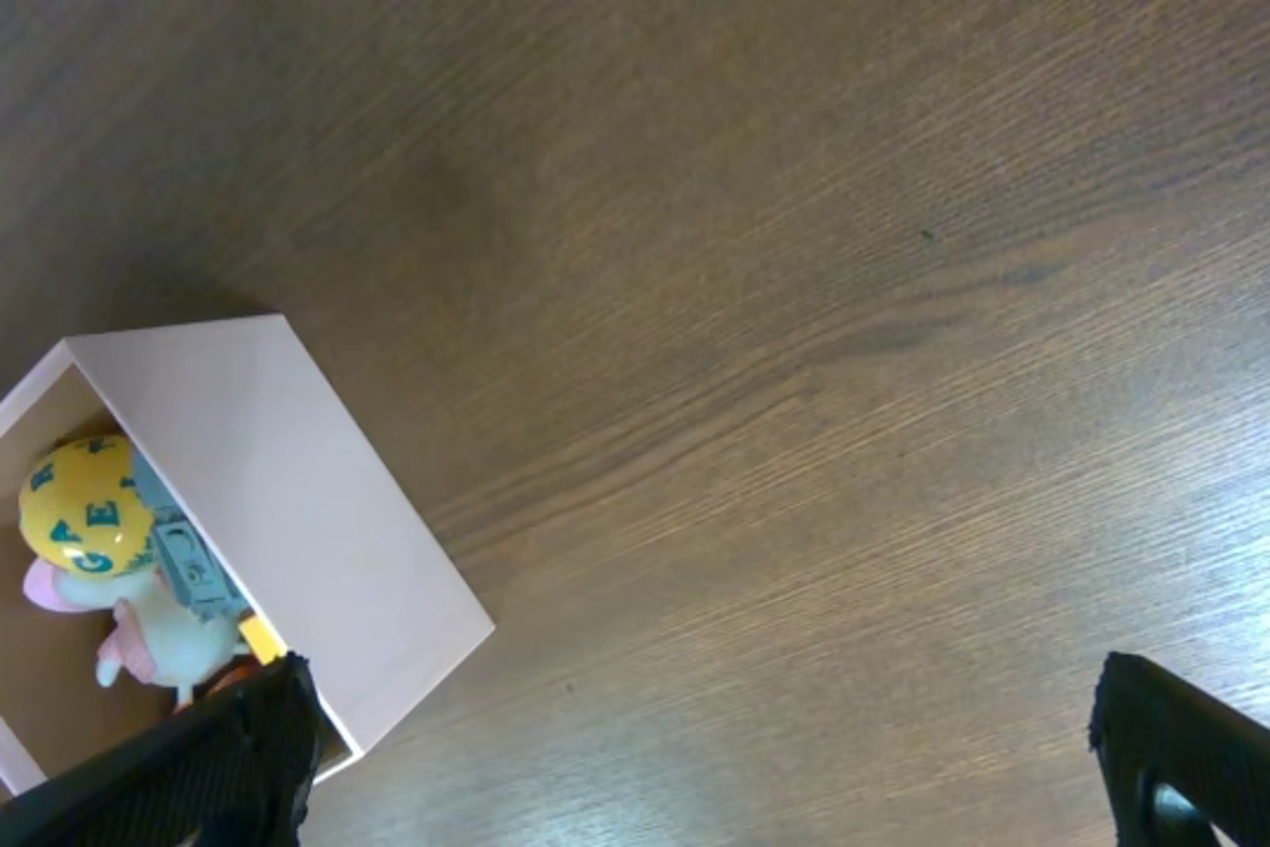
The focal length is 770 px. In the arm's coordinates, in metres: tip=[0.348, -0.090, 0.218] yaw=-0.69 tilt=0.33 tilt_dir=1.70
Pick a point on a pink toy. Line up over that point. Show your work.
Pink toy: pixel (170, 648)
Where the gripper would land: (828, 397)
Gap right in the picture ≈ -0.317 m
Gap up in the picture ≈ -0.136 m
Picture right, in the arm's axes = (cos(yaw), sin(yaw)) = (cos(-0.69), sin(-0.69)) = (0.771, -0.637)
Picture up, in the arm's axes = (-sin(yaw), cos(yaw)) = (0.637, 0.771)
Move = gap right · picture right + gap up · picture up = -0.317 · (0.771, -0.637) + (-0.136) · (0.637, 0.771) = (-0.331, 0.097) m
Target = tip + move = (0.348, -0.090) + (-0.331, 0.097) = (0.017, 0.007) m
Length of the move = √((-0.331)² + 0.097²) = 0.345 m
Lined up before the move (within 0.02 m)? 0.345 ≥ 0.02, so no
